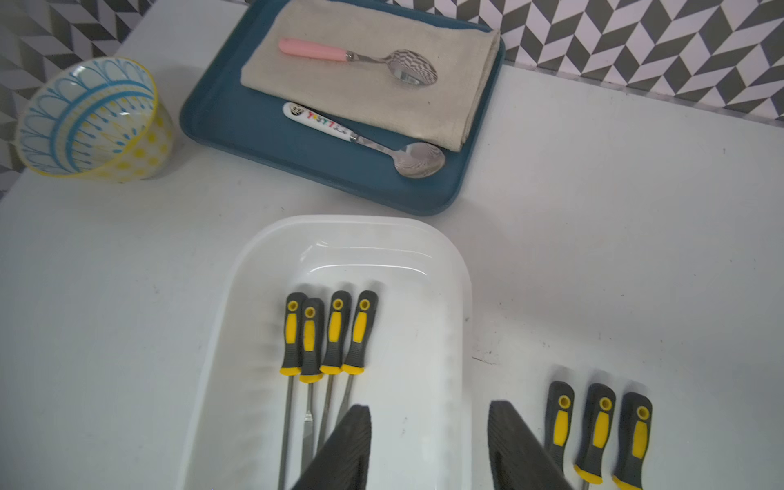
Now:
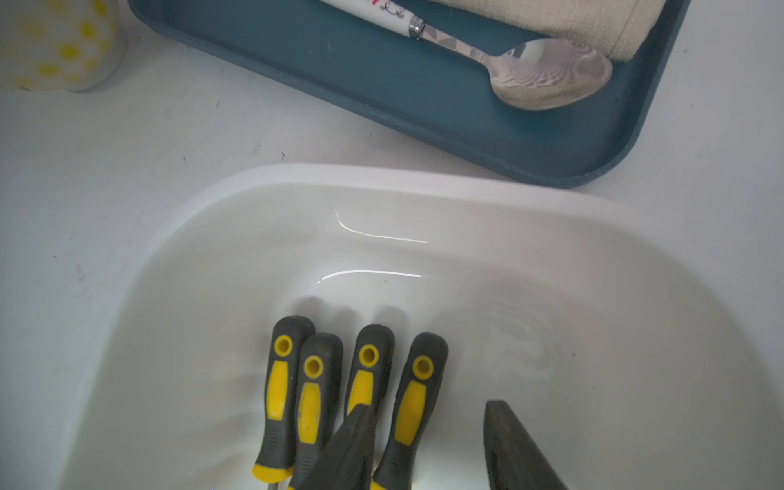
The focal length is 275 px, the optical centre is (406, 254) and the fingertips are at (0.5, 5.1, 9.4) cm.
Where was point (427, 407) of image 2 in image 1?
[368, 323]
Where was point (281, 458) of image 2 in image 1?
[295, 362]
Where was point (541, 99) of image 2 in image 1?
[419, 172]
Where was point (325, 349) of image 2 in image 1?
[315, 303]
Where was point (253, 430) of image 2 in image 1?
[273, 353]
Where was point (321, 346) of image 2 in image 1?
[313, 302]
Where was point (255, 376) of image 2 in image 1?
[277, 325]
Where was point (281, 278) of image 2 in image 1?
[289, 274]
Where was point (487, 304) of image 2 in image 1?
[395, 273]
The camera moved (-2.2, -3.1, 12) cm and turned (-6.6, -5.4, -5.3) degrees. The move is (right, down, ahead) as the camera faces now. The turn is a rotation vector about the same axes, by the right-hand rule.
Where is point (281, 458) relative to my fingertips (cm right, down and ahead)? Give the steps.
In image 1: (295, 362)
Lens distortion: small
Without the rotation = (295, 362) rotated by (6.6, 5.4, 5.3) degrees = (320, 315)
Parallax in y = 315 - 458 = -143 px
Pixels from centre = 315 - 254 = 61 px
Depth = (focal length · move down - pixels from centre · move ahead) / parallax = (275 · (-3.1) - 61 · 12) / (-143) = (-852.5 - 732) / (-143) = -1584.5 / (-143) = 11.1 cm
Right of the camera ≈ -5.1 cm
Down from the camera ≈ 7.8 cm
Offset = (right, down, depth) - fingertips = (-5.1, 7.8, 11.1) - (0.5, 5.1, 9.4) = (-5.6, 2.7, 1.7) cm
If I closed now, would that point be between the fingertips? no
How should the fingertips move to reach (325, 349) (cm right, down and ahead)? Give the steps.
In image 1: (315, 303)
Lens distortion: small
Without the rotation = (315, 303) rotated by (6.6, 5.4, 5.3) degrees = (341, 263)
Parallax in y = 263 - 349 = -86 px
Pixels from centre = 263 - 254 = 9 px
Depth = (focal length · move down - pixels from centre · move ahead) / parallax = (275 · (-3.1) - 9 · 12) / (-86) = (-852.5 - 108) / (-86) = -960.5 / (-86) = 11.2 cm
Right of the camera ≈ -3.3 cm
Down from the camera ≈ 3.6 cm
Offset = (right, down, depth) - fingertips = (-3.3, 3.6, 11.2) - (0.5, 5.1, 9.4) = (-3.8, -1.5, 1.8) cm
If I closed now, would that point be between the fingertips? no
